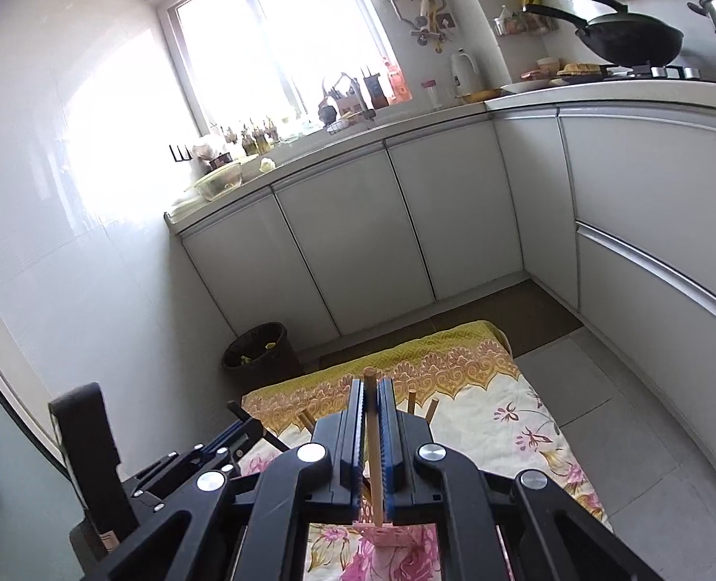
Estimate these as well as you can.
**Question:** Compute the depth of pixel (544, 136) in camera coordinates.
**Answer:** 0.724 m

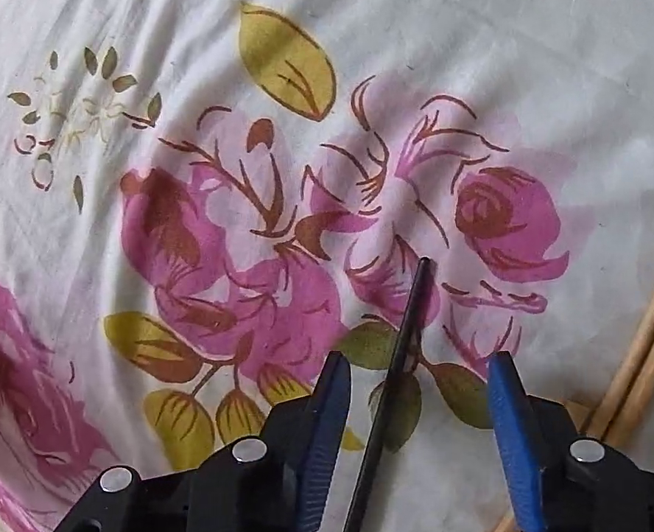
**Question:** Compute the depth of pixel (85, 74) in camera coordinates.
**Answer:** 0.149 m

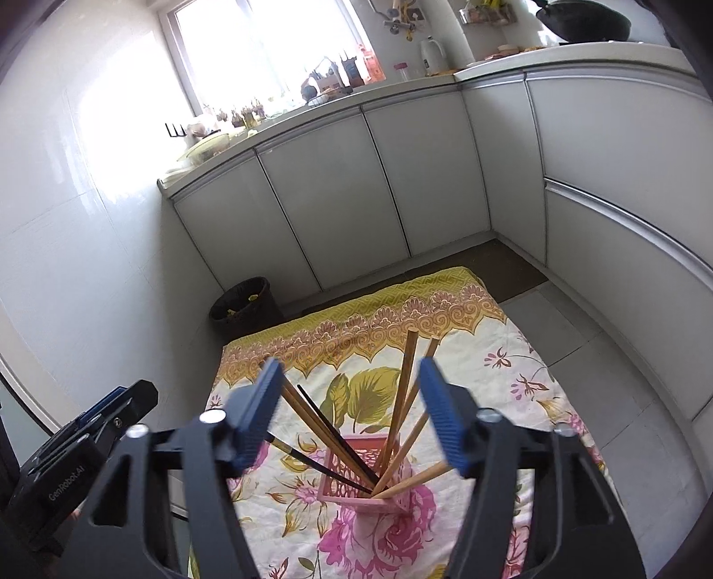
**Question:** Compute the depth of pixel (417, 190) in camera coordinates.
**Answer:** 0.996 m

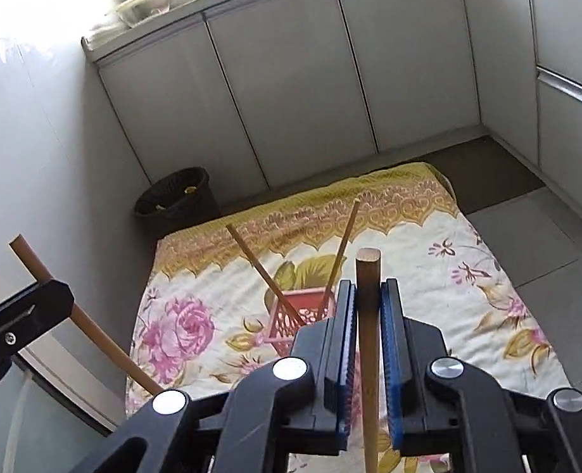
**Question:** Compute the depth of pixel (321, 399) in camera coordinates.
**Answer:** 0.078 m

